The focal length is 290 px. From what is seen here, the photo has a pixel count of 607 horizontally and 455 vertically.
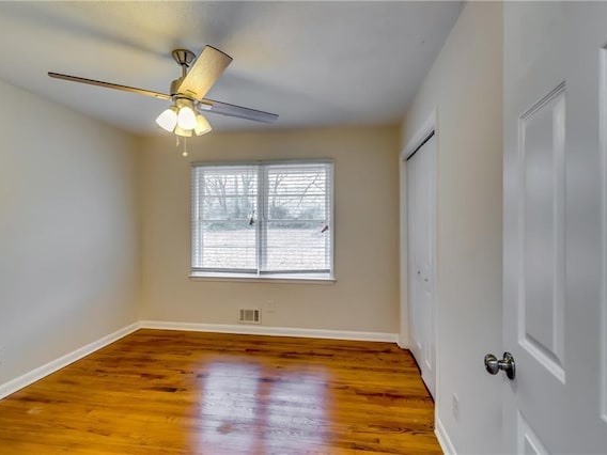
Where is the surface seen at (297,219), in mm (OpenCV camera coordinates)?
(-67, -93, 3387)

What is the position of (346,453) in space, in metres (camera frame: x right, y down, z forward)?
(0.25, 1.29, 1.67)

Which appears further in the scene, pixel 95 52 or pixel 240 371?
pixel 240 371

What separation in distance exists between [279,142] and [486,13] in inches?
96.3

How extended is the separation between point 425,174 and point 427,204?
0.26 meters

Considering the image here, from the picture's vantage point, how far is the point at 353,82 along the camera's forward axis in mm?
2237

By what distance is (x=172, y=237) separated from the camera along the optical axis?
362cm

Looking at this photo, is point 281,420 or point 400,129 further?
point 400,129

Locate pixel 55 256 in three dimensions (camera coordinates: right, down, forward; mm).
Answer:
(-2223, 263, 2630)

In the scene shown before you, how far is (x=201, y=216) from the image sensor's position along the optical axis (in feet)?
11.7

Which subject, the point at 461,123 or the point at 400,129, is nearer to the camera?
the point at 461,123

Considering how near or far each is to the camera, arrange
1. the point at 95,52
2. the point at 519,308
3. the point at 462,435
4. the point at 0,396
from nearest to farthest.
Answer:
the point at 519,308 < the point at 462,435 < the point at 95,52 < the point at 0,396

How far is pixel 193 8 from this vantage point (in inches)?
57.6

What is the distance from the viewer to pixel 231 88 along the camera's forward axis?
7.62ft

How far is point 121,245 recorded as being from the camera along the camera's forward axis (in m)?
3.37

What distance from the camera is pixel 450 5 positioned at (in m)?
1.44

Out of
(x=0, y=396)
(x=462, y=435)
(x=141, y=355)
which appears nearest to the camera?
(x=462, y=435)

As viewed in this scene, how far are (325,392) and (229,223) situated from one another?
83.3 inches

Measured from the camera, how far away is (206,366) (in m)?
2.67

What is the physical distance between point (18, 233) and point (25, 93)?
113 cm

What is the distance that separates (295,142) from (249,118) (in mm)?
1211

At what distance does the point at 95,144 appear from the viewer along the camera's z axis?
3036 millimetres

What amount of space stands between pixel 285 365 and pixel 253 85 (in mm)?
2417
